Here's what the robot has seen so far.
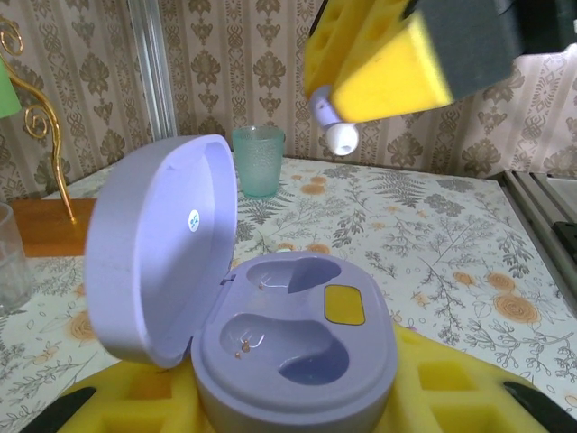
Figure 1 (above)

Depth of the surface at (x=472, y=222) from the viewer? 48.8 cm
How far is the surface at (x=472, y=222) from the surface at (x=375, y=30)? 43.5 cm
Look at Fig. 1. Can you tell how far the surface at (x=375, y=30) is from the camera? 12.2 cm
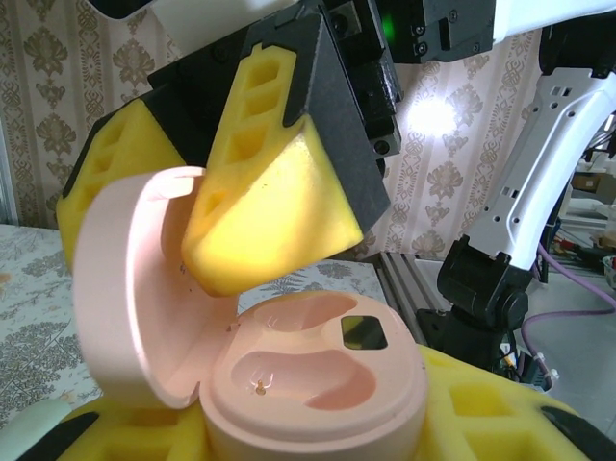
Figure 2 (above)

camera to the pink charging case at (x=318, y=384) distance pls 6.2 cm
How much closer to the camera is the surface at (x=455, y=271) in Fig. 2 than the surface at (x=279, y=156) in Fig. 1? 12.2 cm
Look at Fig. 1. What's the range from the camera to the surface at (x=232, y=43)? 69.6 cm
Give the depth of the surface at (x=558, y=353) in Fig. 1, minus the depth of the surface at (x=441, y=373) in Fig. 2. 22.5 cm
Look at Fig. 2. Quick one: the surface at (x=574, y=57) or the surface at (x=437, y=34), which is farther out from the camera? the surface at (x=574, y=57)
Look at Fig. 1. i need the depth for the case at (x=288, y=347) 7.0 cm
